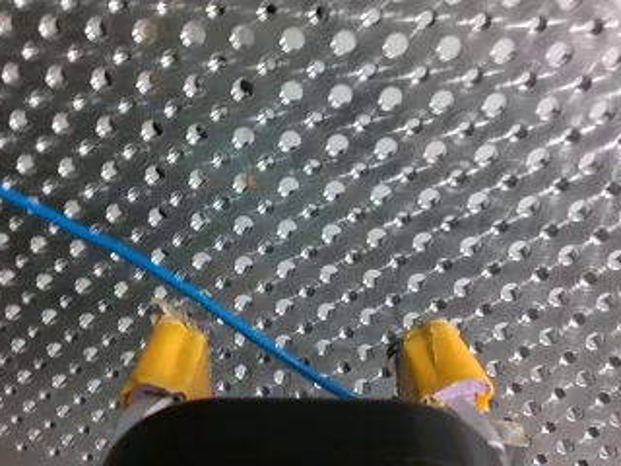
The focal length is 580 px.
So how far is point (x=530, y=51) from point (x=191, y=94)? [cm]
13.4 cm
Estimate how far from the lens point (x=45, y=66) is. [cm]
24.6 cm
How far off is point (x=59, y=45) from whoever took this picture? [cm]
24.2 cm
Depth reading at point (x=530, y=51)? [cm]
22.3 cm
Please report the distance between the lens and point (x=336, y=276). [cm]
26.6 cm
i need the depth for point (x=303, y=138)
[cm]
24.4 cm
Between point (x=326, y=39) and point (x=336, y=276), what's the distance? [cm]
10.2 cm
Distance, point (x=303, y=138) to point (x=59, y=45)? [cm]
10.8 cm
